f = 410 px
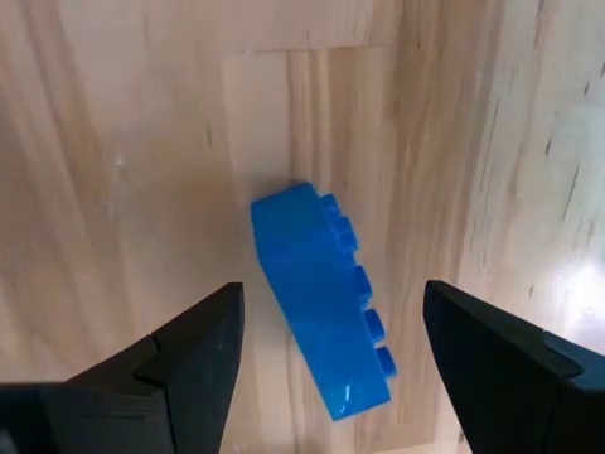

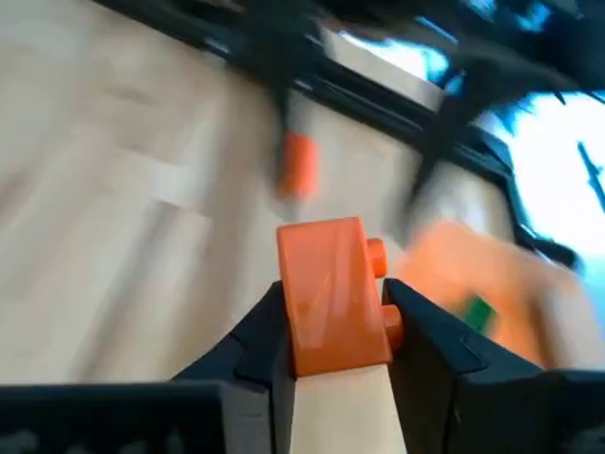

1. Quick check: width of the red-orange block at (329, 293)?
0.021 meters
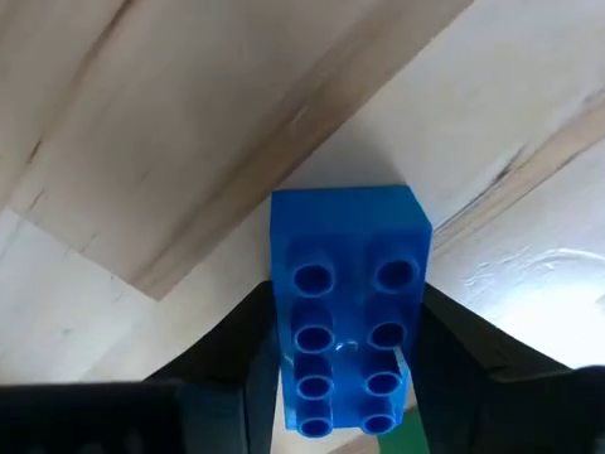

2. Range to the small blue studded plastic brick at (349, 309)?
0.082 meters
